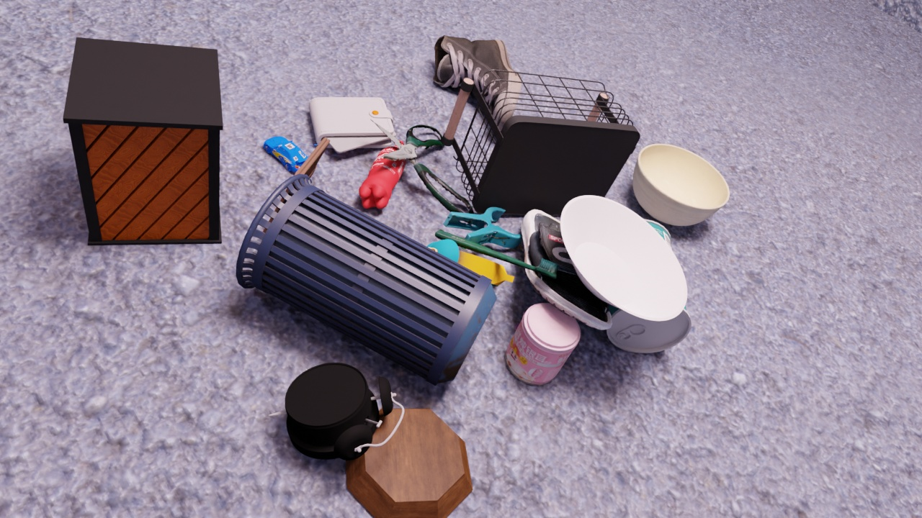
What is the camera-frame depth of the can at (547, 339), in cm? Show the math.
Opposite edges: (561, 311), (520, 380)
Physical size parallel to the image plane ≈ 9.2 cm
Size in the image = √((561 − 520)² + (380 − 311)²) = 80 px
Focal length ≈ 660 px
Depth = focal length × physical size ÷ size in the image = 660 × 9.2 ÷ 80 = 75.9 cm
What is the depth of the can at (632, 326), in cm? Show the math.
Opposite edges: (667, 230), (618, 347)
Physical size parallel to the image plane ≈ 16.4 cm
Size in the image = √((667 − 618)² + (347 − 230)²) = 127 px
Depth = focal length × physical size ÷ size in the image = 660 × 16.4 ÷ 127 = 85.2 cm
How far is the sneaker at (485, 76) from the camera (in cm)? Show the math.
Opposite edges: (498, 39), (498, 128)
Physical size parallel to the image plane ≈ 14.7 cm
Size in the image = 128 − 39 = 89 px
Depth = focal length × physical size ÷ size in the image = 660 × 14.7 ÷ 89 = 109.0 cm
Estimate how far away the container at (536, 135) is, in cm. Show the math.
Opposite edges: (455, 140), (639, 140)
Physical size parallel to the image plane ≈ 26.3 cm
Size in the image = 639 − 455 = 184 px
Depth = focal length × physical size ÷ size in the image = 660 × 26.3 ÷ 184 = 94.3 cm
